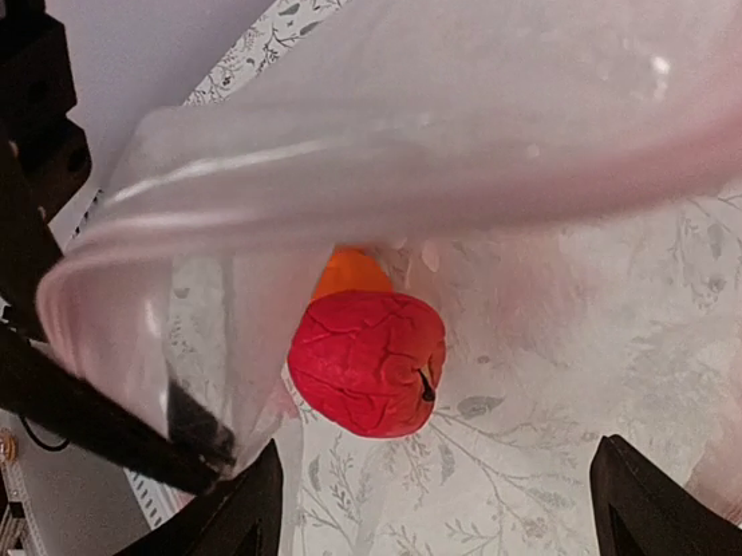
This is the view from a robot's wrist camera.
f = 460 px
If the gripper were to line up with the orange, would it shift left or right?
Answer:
left
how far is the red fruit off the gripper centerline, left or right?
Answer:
left 25 mm
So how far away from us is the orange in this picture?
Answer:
250 mm
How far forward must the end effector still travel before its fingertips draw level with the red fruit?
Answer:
65 mm
